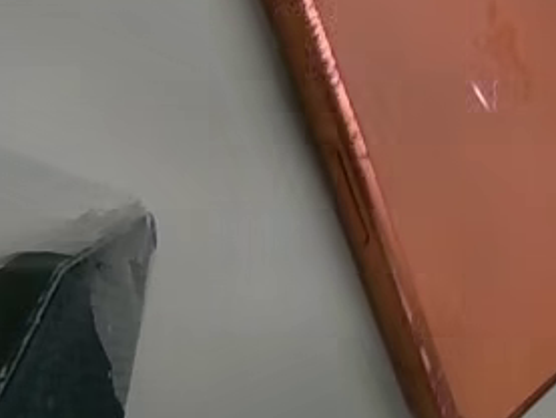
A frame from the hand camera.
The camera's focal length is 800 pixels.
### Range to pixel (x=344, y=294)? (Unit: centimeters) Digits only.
12.3

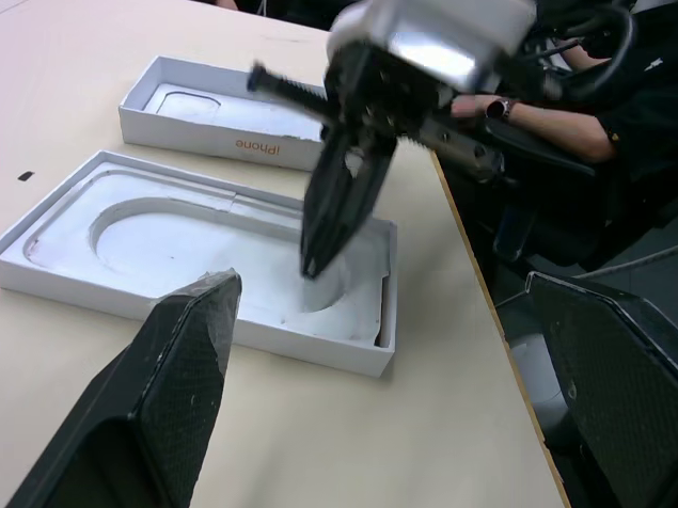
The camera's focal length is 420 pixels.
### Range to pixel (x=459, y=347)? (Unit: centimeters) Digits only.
23.6

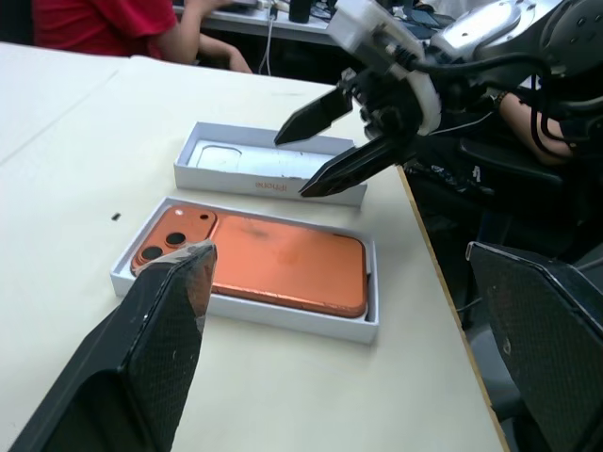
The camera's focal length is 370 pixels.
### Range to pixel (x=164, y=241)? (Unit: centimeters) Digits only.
26.9

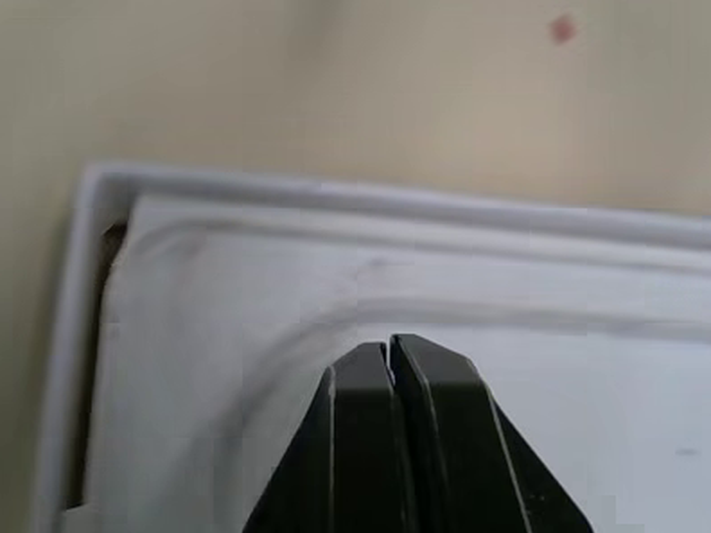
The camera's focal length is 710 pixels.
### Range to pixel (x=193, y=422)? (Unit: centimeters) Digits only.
9.9

